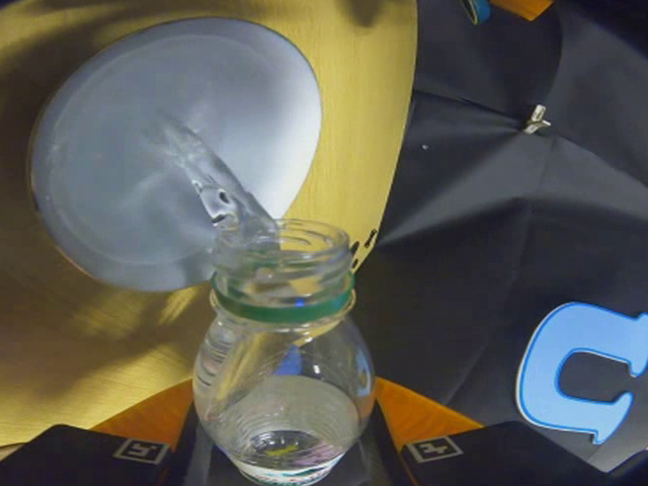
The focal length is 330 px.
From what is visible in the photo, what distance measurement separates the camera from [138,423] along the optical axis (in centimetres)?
7.9

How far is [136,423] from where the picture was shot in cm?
7.9

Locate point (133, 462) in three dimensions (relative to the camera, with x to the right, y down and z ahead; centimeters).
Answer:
(-4.7, 6.2, 5.3)

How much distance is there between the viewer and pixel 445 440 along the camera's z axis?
75 mm

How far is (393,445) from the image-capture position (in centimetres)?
7.9

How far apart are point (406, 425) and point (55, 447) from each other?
0.365ft

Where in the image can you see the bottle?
(283, 364)

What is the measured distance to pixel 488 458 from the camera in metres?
0.061

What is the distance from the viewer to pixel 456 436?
7.6 cm

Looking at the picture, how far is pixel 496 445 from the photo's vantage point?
0.067m

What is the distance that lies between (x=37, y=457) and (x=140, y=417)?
46 mm

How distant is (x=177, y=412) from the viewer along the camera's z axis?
0.092 metres

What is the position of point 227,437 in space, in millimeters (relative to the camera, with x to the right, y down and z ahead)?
(-30, 72, 86)
